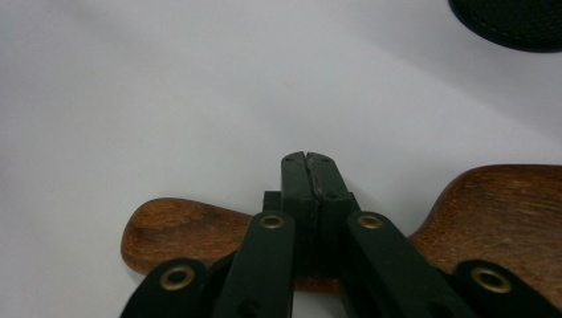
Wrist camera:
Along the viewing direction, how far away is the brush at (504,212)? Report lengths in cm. ~7.6 centimetres.
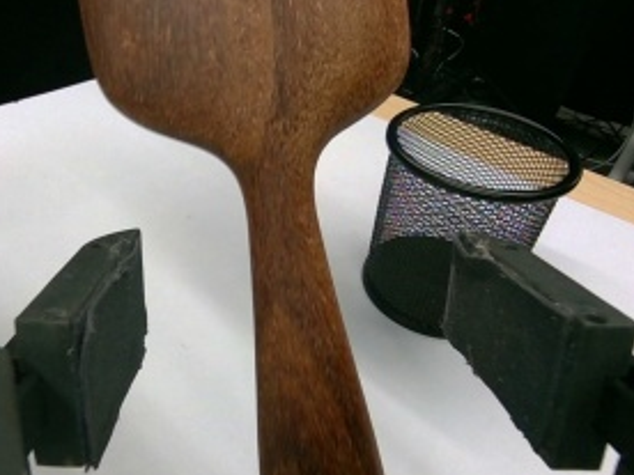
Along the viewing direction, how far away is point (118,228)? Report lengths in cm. ~32.1 centimetres.
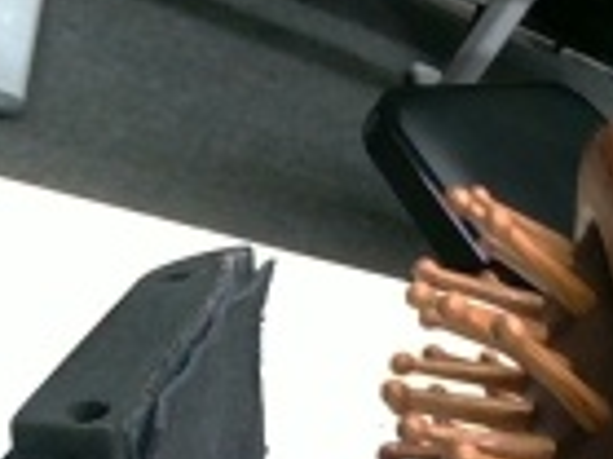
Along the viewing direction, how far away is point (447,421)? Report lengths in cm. ~8.0 centimetres.
